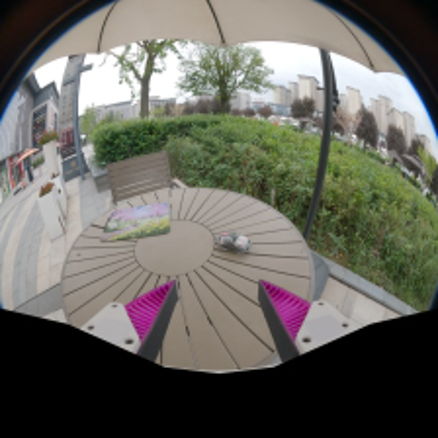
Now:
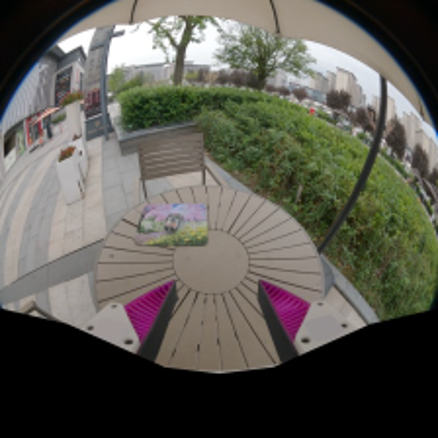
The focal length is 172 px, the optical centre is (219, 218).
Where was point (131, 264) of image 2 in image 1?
[96, 259]
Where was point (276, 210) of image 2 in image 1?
[240, 197]
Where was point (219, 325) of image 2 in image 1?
[186, 307]
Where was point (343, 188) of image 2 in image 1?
[313, 178]
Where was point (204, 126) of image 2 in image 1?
[172, 153]
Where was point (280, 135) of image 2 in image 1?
[245, 147]
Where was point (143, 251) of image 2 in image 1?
[107, 246]
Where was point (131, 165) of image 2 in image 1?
[108, 200]
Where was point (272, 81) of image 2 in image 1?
[236, 103]
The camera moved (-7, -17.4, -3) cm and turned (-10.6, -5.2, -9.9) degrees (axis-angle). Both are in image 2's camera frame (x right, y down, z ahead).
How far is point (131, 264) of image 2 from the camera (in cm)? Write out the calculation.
Same point in image 1: (96, 259)
Lens distortion: too large to triangulate
Depth by eye ≈ 50.1 cm
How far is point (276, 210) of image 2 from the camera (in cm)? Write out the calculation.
Same point in image 1: (240, 197)
Lens distortion: small
Corrected for the turn = (240, 197) rotated by (10.6, 5.2, 9.9) degrees = (264, 169)
Shift in y = 169 − 210 = -41 px
Pixels from centre = 169 − 218 = -49 px
Depth = (focal length × move down − pixels from centre × move ahead) ÷ shift = (172 × (-17.4) − (-49) × (-3)) ÷ (-41) = (-2992.8 − 147) ÷ (-41) = -3139.8 ÷ (-41) = 76.6 cm
